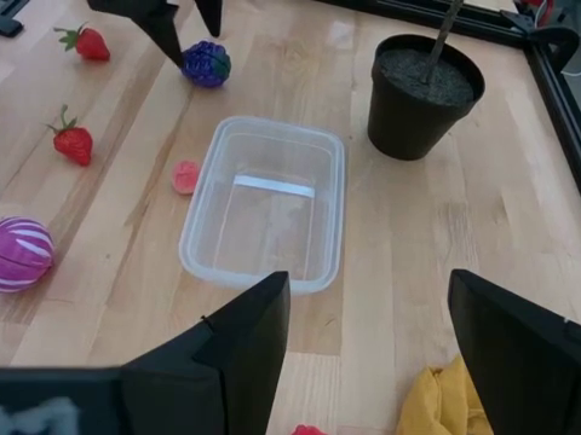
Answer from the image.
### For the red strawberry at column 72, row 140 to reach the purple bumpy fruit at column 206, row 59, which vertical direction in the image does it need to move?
up

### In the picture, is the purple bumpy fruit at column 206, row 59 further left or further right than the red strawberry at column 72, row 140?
right

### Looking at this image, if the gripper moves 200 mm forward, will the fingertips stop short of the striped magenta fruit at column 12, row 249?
Nope

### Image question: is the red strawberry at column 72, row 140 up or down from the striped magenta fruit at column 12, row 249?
up

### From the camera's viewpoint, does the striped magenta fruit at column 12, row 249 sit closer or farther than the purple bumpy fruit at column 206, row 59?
closer

